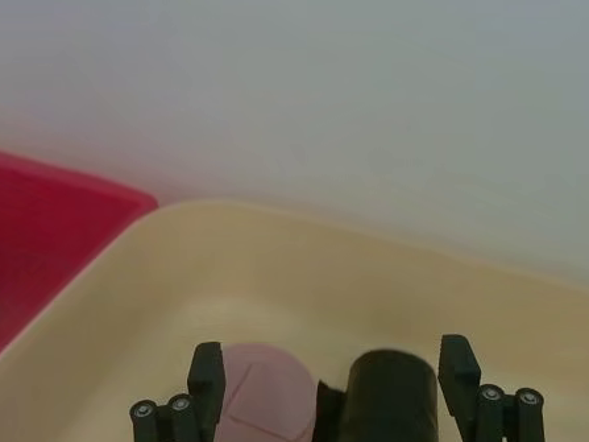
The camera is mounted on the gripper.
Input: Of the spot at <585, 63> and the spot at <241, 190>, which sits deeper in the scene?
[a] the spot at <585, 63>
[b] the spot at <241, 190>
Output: b
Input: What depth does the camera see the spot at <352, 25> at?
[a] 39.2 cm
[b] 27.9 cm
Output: b
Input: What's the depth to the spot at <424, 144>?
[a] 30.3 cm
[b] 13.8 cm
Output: a
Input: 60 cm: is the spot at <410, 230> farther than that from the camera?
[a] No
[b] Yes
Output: a
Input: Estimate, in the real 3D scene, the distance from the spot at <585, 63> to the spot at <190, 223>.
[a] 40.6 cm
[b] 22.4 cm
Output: b
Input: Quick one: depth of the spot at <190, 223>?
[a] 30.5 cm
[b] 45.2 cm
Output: a
